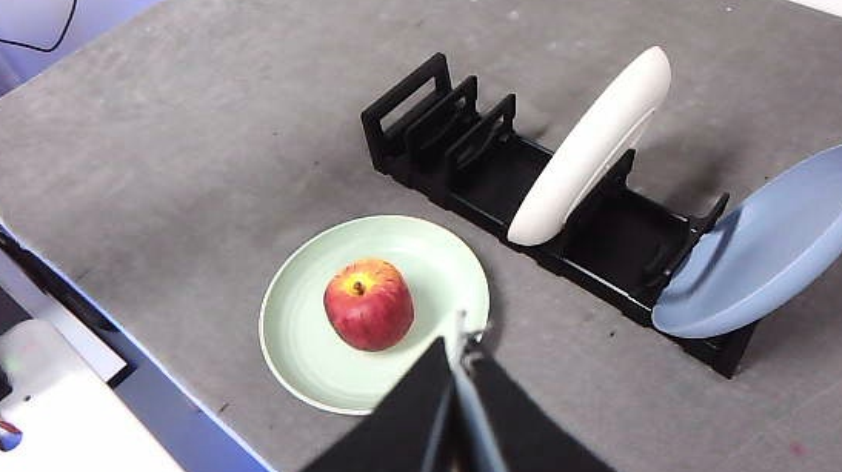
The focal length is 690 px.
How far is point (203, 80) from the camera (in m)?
0.837
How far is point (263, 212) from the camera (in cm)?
70.2
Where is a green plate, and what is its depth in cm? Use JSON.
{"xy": [337, 377], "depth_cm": 57.5}
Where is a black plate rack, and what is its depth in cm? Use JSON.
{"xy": [621, 246], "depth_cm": 63.7}
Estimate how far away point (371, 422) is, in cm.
9.4
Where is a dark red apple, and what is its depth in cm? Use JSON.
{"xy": [368, 300], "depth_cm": 54.7}
